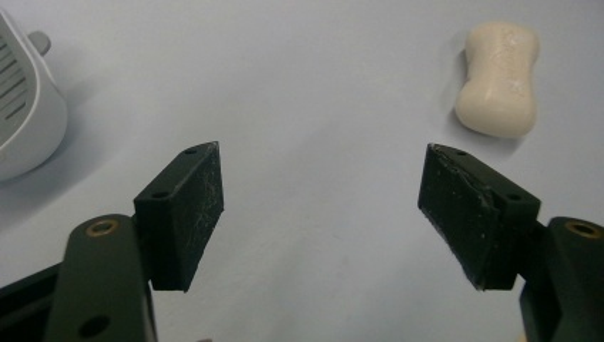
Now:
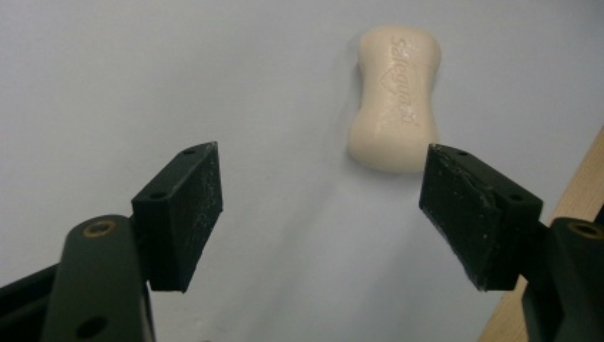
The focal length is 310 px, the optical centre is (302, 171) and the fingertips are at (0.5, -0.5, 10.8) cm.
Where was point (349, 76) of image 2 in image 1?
[454, 60]
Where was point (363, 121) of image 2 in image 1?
[474, 89]
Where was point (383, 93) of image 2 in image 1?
[493, 69]
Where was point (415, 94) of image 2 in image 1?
[520, 72]
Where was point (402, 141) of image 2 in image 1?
[509, 106]
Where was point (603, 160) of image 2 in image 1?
out of view
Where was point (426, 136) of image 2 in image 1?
[529, 104]
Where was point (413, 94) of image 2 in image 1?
[519, 72]
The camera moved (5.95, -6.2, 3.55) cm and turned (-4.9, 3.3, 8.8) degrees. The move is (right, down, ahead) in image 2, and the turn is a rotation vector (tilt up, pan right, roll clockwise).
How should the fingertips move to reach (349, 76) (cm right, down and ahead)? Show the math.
Match in image 1: (454, 60)
Lens distortion: small
Corrected for the turn = (454, 60) rotated by (4.9, -3.3, -8.8) degrees = (417, 11)
Shift in x = 417 − 349 = 68 px
Pixels from centre = 417 − 302 = 115 px
Depth = (focal length × move right − pixels from centre × move ahead) / shift = (310 × 5.95 − 115 × 3.55) / 68 = (1844.5 − 408.25) / 68 = 1436.25 / 68 = 21.1 cm
Right of the camera = (x − centre x) × depth / focal length = (349 − 302) × 21.1 / 310 = 3.2 cm
Down from the camera = (y − centre y) × depth / focal length = (76 − 171) × 21.1 / 310 = -6.5 cm
From the fingertips = (right, down, depth) − fingertips = (3.2, -6.5, 21.1) − (0.5, -0.5, 10.8) = (2.7, -6.0, 10.3) cm
If I closed now, would that point be between the fingertips? no
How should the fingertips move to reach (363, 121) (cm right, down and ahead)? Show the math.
Match in image 1: (474, 89)
Lens distortion: small
Corrected for the turn = (474, 89) rotated by (4.9, -3.3, -8.8) degrees = (440, 38)
Shift in y = 38 − 121 = -83 px
Pixels from centre = 38 − 171 = -133 px
Depth = (focal length × move down − pixels from centre × move ahead) / shift = (310 × (-6.2) − (-133) × 3.55) / (-83) = (-1922 − (-472.15)) / (-83) = -1449.85 / (-83) = 17.5 cm
Right of the camera = (x − centre x) × depth / focal length = (363 − 302) × 17.5 / 310 = 3.4 cm
Down from the camera = (y − centre y) × depth / focal length = (121 − 171) × 17.5 / 310 = -2.8 cm
From the fingertips = (right, down, depth) − fingertips = (3.4, -2.8, 17.5) − (0.5, -0.5, 10.8) = (2.9, -2.3, 6.7) cm
If I closed now, would that point be between the fingertips? no
